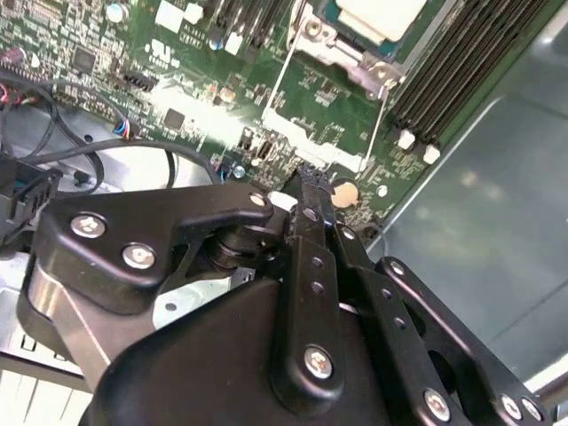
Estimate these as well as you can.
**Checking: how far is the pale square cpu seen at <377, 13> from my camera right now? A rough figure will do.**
approx. 18 centimetres

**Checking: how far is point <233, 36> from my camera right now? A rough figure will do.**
approx. 18 centimetres

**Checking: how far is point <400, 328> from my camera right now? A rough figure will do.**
approx. 8 centimetres

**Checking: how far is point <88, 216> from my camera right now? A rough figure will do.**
approx. 7 centimetres

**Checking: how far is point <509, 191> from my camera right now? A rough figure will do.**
approx. 17 centimetres

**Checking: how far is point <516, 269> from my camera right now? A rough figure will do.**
approx. 15 centimetres

